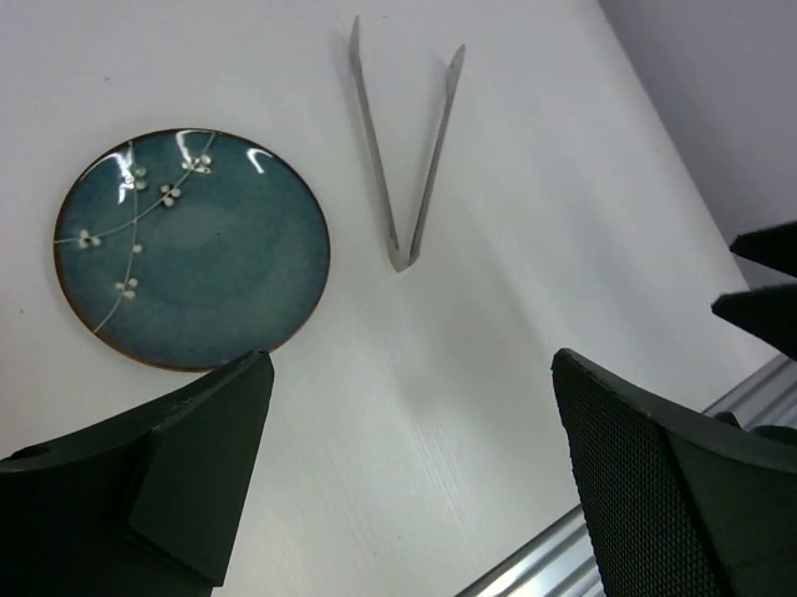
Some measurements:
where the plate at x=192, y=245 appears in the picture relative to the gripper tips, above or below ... above
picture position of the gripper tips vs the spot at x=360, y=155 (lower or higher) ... lower
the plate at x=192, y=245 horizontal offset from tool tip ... left 7 inches
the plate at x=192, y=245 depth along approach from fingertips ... 9 inches
